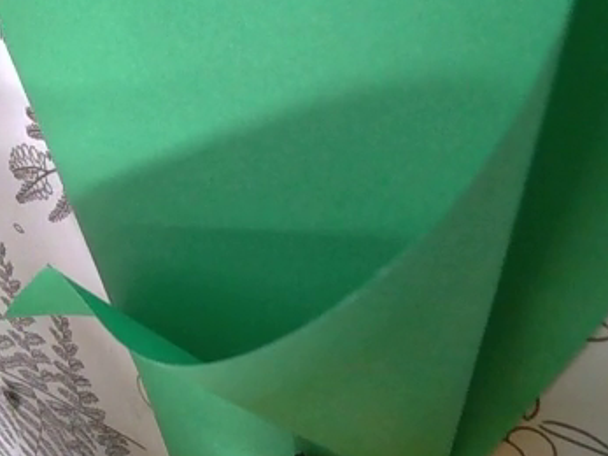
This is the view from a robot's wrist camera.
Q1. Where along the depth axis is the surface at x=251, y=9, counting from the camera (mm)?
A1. From where the picture was taken, the surface at x=251, y=9 is about 70 millimeters away.

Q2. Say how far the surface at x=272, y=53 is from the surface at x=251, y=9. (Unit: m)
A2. distance from the surface at x=272, y=53 to the surface at x=251, y=9 is roughly 0.005 meters

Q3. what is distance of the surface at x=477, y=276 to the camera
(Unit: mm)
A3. The surface at x=477, y=276 has a depth from the camera of 63 millimeters.

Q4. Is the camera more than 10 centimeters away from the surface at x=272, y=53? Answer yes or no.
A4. no

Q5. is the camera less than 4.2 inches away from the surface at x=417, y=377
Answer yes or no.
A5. yes

